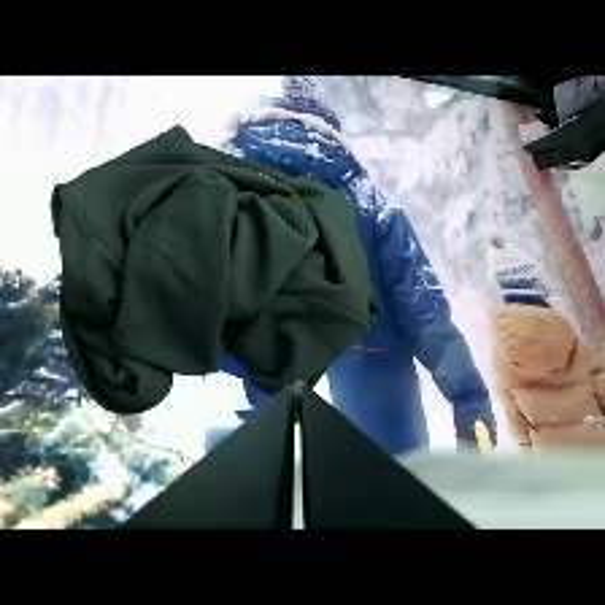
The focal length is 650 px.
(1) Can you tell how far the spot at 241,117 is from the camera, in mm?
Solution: 824 mm
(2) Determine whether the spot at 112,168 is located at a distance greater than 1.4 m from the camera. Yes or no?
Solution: no
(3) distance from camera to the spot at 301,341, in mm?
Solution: 659 mm
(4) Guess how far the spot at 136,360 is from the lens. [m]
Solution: 0.589 m
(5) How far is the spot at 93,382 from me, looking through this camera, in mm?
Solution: 593 mm
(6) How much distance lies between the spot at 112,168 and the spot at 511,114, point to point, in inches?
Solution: 28.3 in
